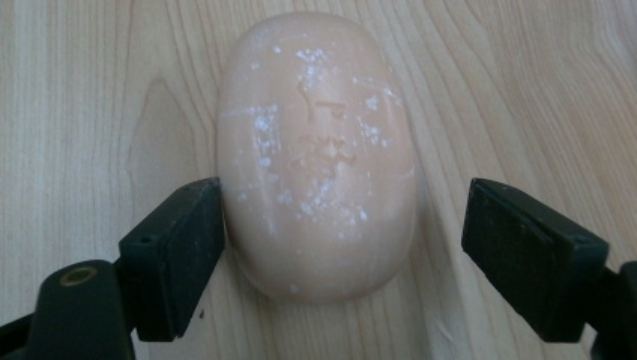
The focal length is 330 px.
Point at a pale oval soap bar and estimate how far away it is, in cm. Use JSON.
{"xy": [314, 149], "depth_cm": 8.2}
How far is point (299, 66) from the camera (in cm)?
8.7
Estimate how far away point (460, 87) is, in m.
0.127
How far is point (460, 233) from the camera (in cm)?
11.3
